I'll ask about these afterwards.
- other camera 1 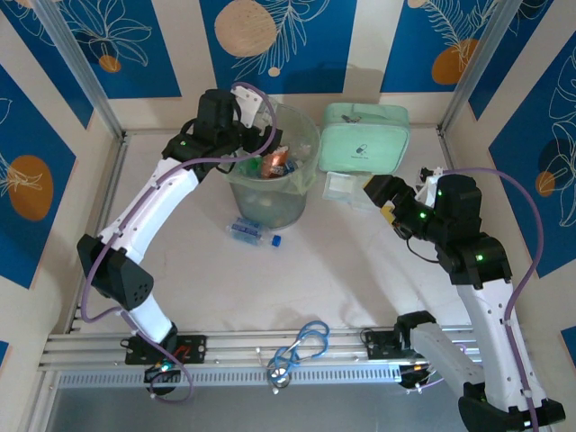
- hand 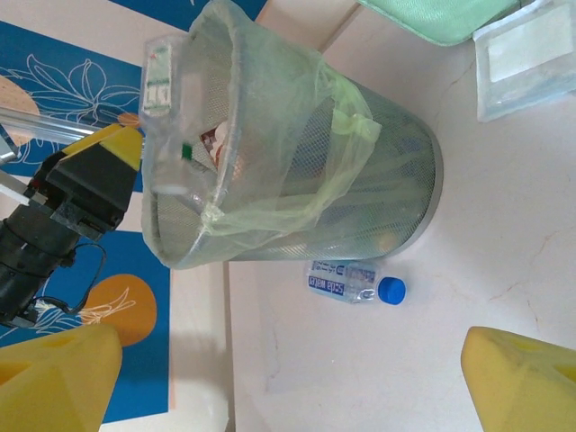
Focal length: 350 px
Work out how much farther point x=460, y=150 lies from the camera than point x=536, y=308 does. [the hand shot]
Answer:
About 8.3 centimetres.
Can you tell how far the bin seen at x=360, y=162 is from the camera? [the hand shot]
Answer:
About 32.5 centimetres.
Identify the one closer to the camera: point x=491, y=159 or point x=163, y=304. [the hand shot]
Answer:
Point x=491, y=159.
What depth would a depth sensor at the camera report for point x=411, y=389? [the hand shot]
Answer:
About 42.2 centimetres.
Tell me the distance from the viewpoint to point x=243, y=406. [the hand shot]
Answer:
About 76.0 centimetres.
